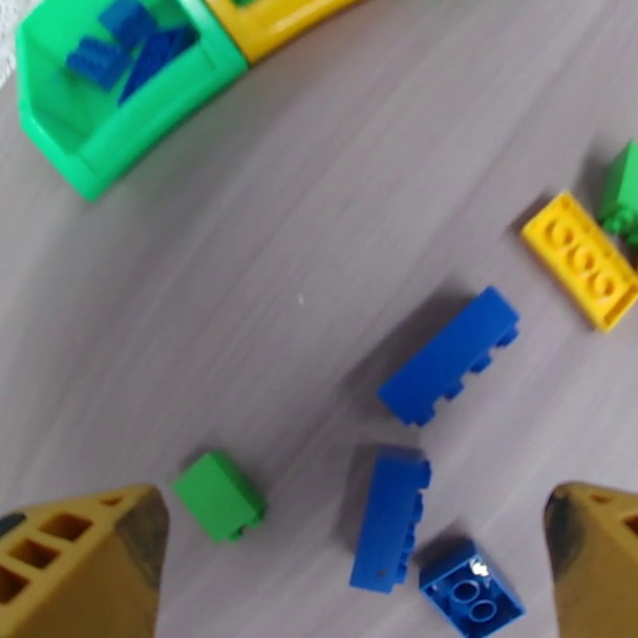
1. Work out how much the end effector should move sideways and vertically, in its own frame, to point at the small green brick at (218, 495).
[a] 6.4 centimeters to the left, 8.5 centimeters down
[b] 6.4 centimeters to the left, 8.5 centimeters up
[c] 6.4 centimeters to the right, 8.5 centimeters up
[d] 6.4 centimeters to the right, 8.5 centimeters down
[a]
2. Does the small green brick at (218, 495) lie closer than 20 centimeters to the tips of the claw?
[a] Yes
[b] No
[a]
